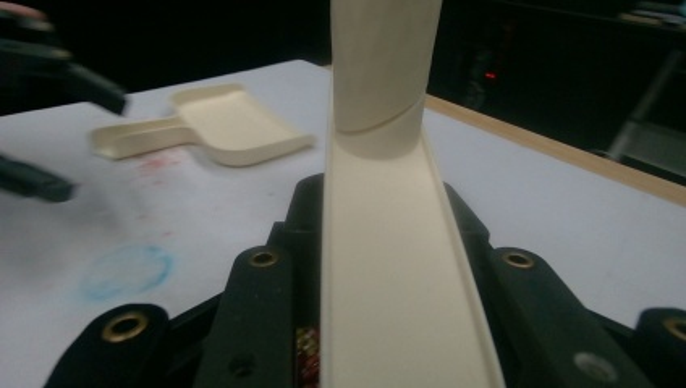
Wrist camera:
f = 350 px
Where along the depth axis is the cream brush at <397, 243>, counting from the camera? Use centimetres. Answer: 7.8 centimetres
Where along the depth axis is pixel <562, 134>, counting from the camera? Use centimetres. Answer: 162.9 centimetres
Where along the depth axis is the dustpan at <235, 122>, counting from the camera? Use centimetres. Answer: 39.5 centimetres
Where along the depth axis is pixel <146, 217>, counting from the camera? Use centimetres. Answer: 25.9 centimetres
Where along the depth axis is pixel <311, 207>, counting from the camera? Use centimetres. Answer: 9.1 centimetres
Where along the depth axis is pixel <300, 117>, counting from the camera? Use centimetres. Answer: 42.2 centimetres
